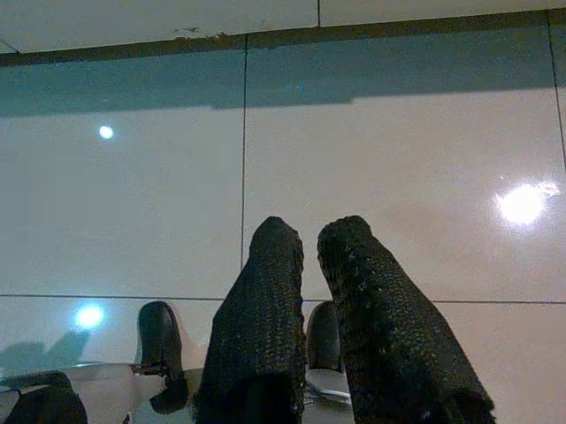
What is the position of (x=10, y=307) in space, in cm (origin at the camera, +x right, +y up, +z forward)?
(-50.9, -18.6, 65.2)

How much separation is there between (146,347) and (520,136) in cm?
73.2

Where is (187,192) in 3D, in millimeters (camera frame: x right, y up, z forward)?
(-176, 30, 652)

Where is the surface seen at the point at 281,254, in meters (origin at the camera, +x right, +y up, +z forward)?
(0.000, -0.010, 0.078)

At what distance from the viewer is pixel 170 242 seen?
64.2 centimetres

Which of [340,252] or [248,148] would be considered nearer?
[340,252]

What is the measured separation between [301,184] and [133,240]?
0.327 meters

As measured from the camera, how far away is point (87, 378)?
1.221ft

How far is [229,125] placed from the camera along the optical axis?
65.8 cm

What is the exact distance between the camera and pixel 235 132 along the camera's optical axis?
655 millimetres

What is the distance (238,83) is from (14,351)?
2.094 feet

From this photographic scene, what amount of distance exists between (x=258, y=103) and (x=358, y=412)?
2.079 ft

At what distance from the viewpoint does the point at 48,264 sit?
0.660 m

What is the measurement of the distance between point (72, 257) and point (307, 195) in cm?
45.3

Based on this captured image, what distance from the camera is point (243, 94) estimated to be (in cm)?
66.1

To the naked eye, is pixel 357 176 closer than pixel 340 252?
No

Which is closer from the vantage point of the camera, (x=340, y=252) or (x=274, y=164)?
(x=340, y=252)

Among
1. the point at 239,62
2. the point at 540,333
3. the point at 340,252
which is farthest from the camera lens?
the point at 239,62

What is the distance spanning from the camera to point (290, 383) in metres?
0.056

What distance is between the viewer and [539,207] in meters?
0.583

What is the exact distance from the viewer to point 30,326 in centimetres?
64.1

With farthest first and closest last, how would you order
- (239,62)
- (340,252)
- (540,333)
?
(239,62), (540,333), (340,252)

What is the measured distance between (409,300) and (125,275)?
2.178 ft
